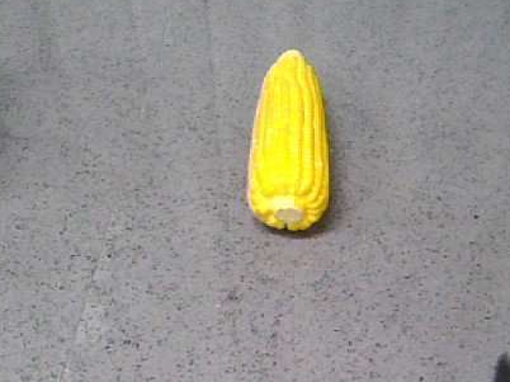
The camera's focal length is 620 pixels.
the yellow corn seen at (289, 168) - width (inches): 1.9
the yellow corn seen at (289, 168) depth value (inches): 14.8
